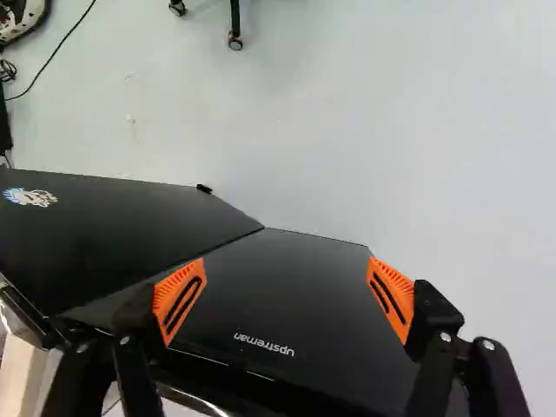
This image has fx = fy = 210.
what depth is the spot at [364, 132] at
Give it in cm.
87.9 centimeters
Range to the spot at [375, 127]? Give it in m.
0.869 meters
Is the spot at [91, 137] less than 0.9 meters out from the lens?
no
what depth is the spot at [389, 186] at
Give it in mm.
876 millimeters
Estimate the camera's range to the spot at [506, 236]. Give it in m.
0.800 meters
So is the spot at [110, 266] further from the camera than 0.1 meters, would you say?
yes
